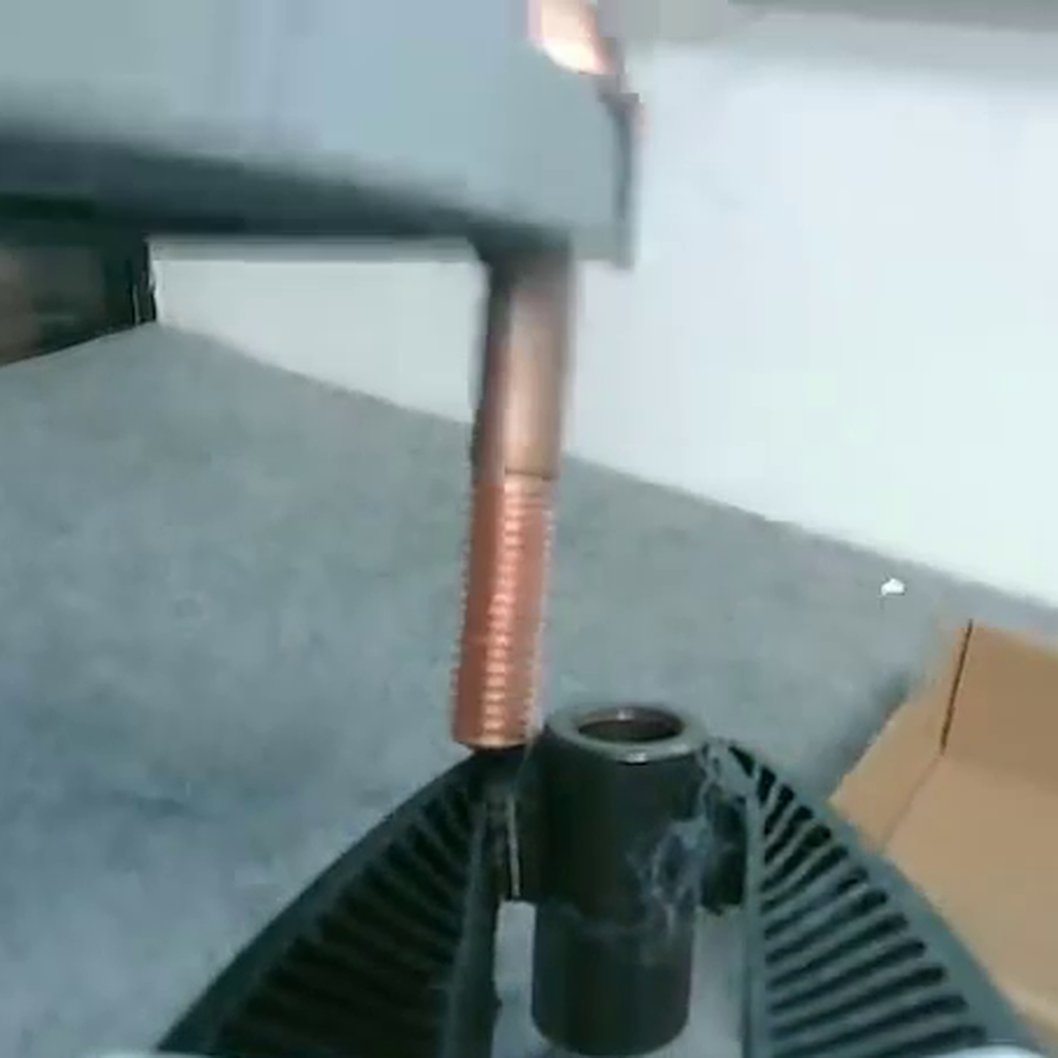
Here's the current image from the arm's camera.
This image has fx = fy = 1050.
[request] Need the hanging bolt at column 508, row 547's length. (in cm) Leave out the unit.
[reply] 5.5
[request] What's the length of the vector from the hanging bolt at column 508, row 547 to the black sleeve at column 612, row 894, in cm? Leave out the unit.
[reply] 3.9
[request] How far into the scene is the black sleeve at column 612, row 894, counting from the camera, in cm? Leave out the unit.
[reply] 11.1
